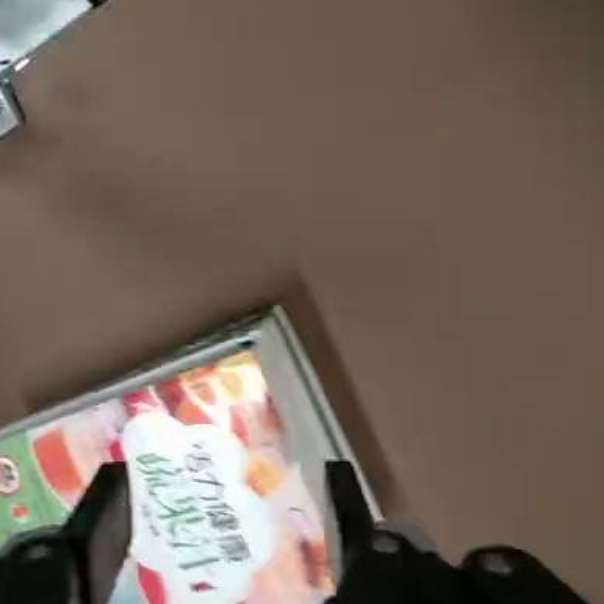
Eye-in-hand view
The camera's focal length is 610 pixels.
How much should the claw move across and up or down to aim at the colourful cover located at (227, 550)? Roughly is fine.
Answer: 1 inch to the left, 6 inches down.
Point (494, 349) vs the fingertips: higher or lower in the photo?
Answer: In the photo, point (494, 349) appears higher than the fingertips.
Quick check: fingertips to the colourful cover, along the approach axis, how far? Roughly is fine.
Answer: 9 inches.
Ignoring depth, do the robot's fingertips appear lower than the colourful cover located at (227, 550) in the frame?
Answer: No.
